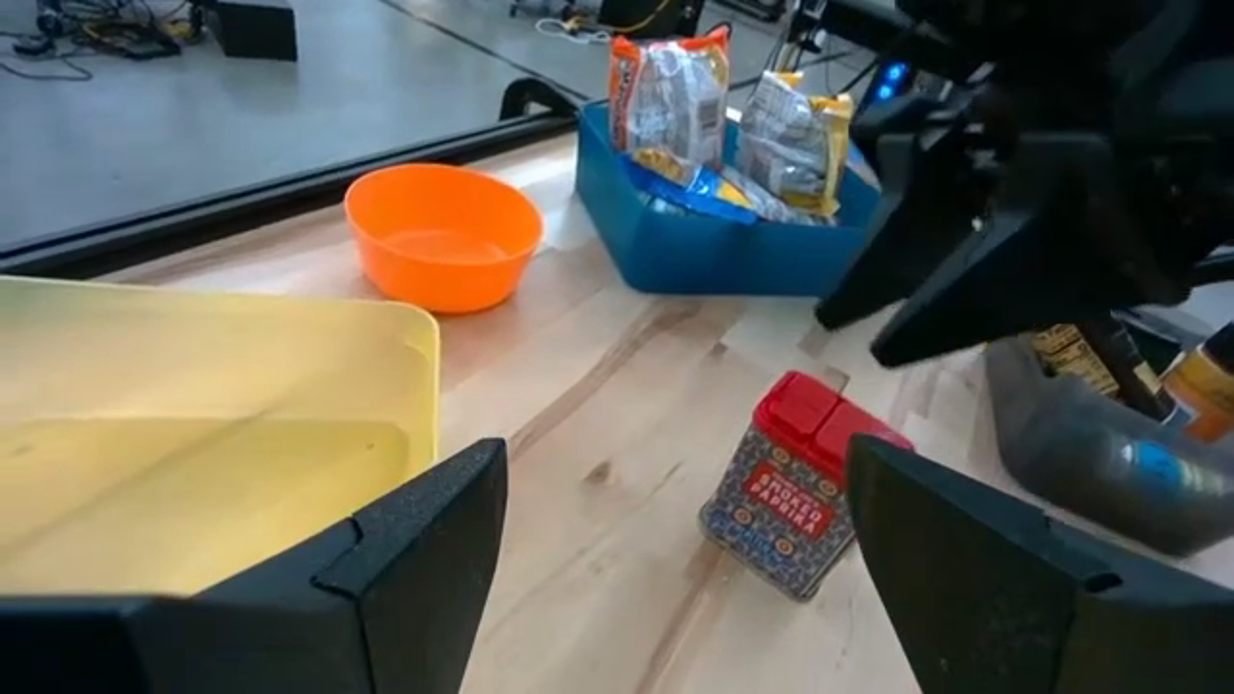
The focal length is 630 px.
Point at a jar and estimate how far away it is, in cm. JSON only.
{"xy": [789, 488], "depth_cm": 26.6}
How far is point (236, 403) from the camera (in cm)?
28.3
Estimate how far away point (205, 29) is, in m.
2.71
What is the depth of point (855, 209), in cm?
54.5
